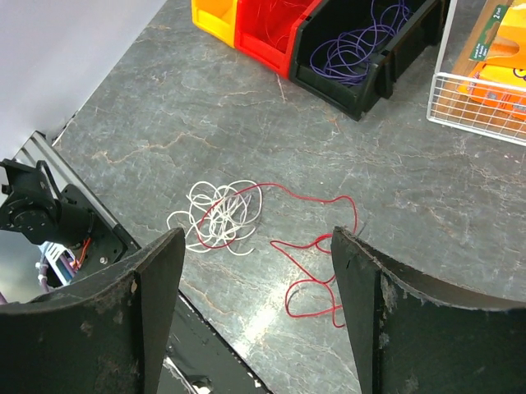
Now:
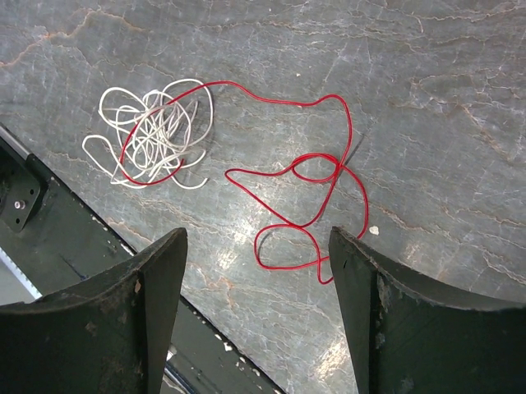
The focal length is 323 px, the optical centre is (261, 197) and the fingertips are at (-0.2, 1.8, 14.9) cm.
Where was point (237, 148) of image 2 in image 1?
[277, 228]
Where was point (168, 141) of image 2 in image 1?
[230, 219]
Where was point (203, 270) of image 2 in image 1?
[243, 318]
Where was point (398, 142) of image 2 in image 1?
[388, 229]
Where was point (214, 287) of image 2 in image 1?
[250, 332]
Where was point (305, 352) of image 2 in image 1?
[320, 388]
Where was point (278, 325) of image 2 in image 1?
[300, 364]
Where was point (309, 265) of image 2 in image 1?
[326, 315]
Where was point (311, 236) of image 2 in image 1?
[329, 289]
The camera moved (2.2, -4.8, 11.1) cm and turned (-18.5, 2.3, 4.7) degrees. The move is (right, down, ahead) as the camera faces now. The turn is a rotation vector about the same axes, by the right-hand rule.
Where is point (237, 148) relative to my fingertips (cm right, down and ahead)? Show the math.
Same point in image 1: (277, 228)
Lens distortion: small
Corrected for the turn = (277, 228) rotated by (18.5, -2.3, -4.7) degrees = (262, 122)
Disparity in y = 122 - 148 = -26 px
Pixels from centre = 122 - 197 = -75 px
Depth = (focal length × move down - pixels from centre × move ahead) / disparity = (323 × (-4.8) - (-75) × 11.1) / (-26) = (-1550.4 - (-832.5)) / (-26) = -717.9 / (-26) = 27.6 cm
Right of the camera = (x - centre x) × depth / focal length = (237 - 261) × 27.6 / 323 = -2.1 cm
Down from the camera = (y - centre y) × depth / focal length = (148 - 197) × 27.6 / 323 = -4.2 cm
From the fingertips = (right, down, depth) - fingertips = (-2.1, -4.2, 27.6) - (-0.2, 1.8, 14.9) = (-1.9, -6.0, 12.7) cm
If I closed now, would that point be between the fingertips? no
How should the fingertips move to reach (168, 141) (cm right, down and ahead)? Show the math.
Same point in image 1: (230, 219)
Lens distortion: small
Corrected for the turn = (230, 219) rotated by (18.5, -2.3, -4.7) degrees = (213, 116)
Disparity in x = 213 - 168 = 45 px
Pixels from centre = 213 - 261 = -48 px
Depth = (focal length × move right - pixels from centre × move ahead) / disparity = (323 × 2.2 - (-48) × 11.1) / 45 = (710.6 - (-532.8)) / 45 = 1243.4 / 45 = 27.6 cm
Right of the camera = (x - centre x) × depth / focal length = (168 - 261) × 27.6 / 323 = -7.9 cm
Down from the camera = (y - centre y) × depth / focal length = (141 - 197) × 27.6 / 323 = -4.8 cm
From the fingertips = (right, down, depth) - fingertips = (-7.9, -4.8, 27.6) - (-0.2, 1.8, 14.9) = (-7.7, -6.6, 12.7) cm
If I closed now, would that point be between the fingertips? no
